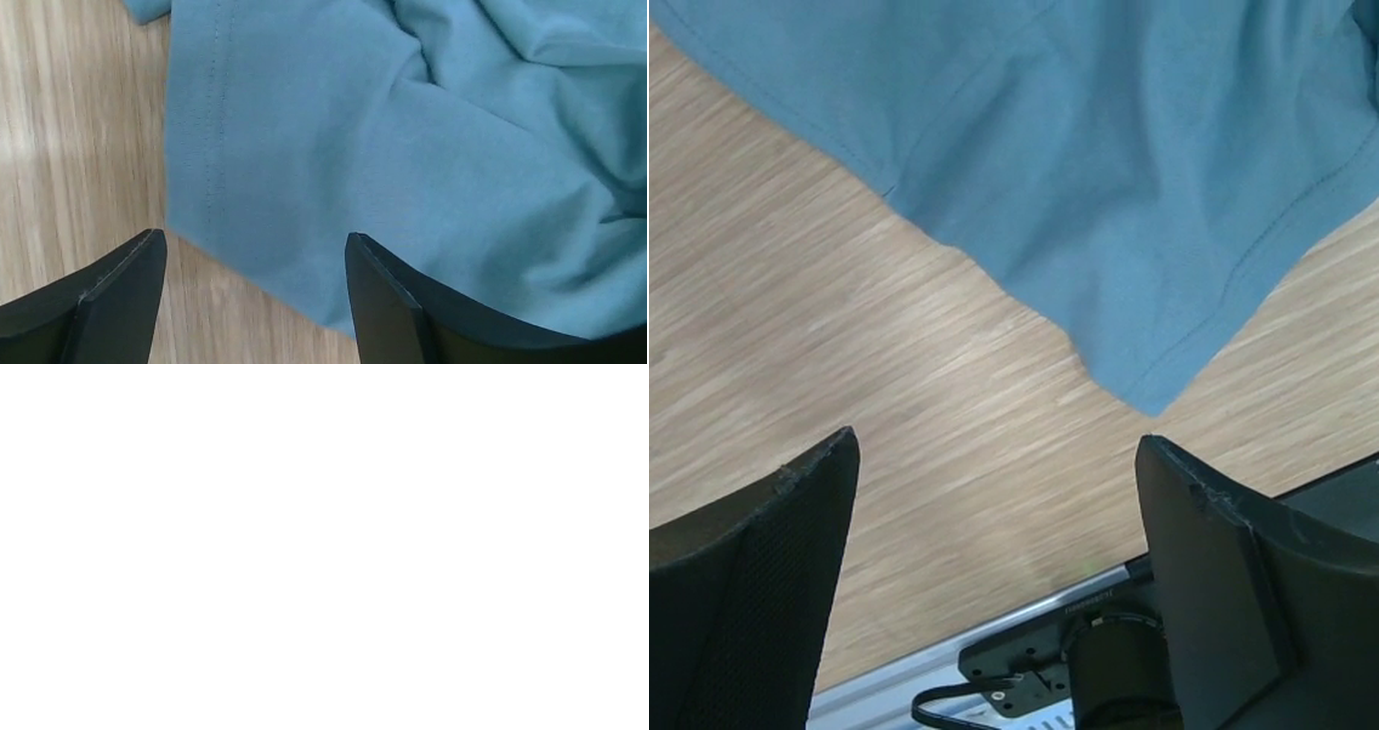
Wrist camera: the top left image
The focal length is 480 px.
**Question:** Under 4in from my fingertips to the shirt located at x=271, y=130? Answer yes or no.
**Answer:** yes

